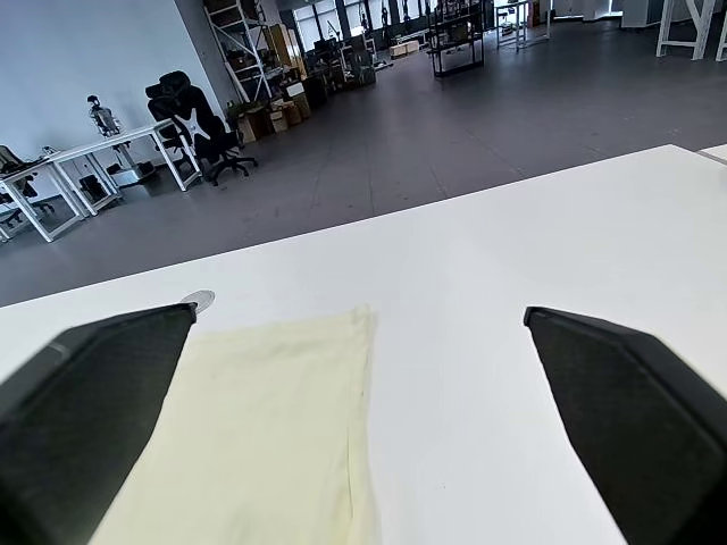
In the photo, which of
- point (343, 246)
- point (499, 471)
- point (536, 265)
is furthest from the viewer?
point (343, 246)

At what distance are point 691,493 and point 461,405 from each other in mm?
213

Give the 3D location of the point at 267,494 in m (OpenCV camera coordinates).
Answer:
(-0.065, 0.138, 0.235)

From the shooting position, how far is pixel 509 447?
0.721 feet

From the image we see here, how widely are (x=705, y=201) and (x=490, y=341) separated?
0.315 metres

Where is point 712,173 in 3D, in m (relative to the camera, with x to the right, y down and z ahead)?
(0.429, -0.146, 0.416)

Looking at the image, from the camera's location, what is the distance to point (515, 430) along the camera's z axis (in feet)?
0.748

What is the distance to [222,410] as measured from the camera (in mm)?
307

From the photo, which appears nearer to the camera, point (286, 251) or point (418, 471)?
point (418, 471)

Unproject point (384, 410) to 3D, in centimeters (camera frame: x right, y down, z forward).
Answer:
(1.6, 9.1, 26.4)

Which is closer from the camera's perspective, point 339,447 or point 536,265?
point 339,447

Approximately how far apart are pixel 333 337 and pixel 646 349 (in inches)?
11.65

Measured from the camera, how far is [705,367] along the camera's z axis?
22.8cm

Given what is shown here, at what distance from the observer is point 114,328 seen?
6.9 cm

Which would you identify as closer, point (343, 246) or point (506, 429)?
point (506, 429)

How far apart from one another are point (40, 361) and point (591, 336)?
10.3cm

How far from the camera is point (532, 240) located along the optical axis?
39.5cm

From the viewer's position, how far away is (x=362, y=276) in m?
0.422

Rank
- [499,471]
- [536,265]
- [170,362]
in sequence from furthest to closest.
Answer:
1. [536,265]
2. [499,471]
3. [170,362]

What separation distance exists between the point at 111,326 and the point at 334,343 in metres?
0.273

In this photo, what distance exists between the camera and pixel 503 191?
1.674ft

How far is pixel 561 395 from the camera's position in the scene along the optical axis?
83 mm

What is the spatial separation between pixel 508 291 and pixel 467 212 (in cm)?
18.5
